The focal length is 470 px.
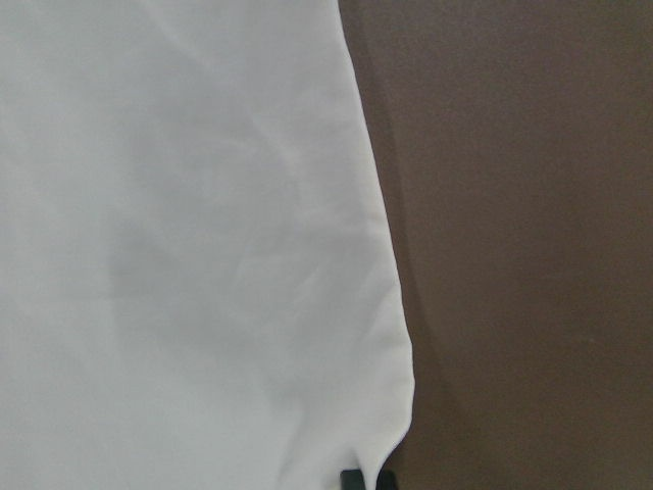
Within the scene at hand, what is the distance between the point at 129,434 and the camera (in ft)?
0.605

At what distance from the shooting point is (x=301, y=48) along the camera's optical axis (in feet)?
0.602

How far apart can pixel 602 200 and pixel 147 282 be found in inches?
6.80

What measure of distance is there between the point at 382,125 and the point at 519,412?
116 millimetres

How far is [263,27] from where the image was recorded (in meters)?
0.186

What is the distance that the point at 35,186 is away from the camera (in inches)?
7.60

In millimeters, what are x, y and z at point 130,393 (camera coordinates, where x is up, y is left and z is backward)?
(-59, 78, -185)

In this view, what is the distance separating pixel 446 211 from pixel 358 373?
0.067 m

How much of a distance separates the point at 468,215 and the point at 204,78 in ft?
0.380

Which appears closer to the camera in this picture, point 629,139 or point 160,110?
point 629,139

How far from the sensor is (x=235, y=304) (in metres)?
0.182

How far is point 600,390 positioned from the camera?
16.5cm

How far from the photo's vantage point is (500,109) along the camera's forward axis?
0.174 meters

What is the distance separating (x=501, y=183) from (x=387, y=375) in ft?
0.266

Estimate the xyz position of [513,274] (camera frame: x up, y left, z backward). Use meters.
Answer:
(-0.011, -0.067, -0.170)

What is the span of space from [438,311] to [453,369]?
0.83 inches

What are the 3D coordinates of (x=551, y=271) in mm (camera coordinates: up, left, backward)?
(-10, -80, -169)

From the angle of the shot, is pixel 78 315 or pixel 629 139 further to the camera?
pixel 78 315

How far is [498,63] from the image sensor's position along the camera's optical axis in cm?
17.5

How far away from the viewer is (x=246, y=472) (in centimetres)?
17.7
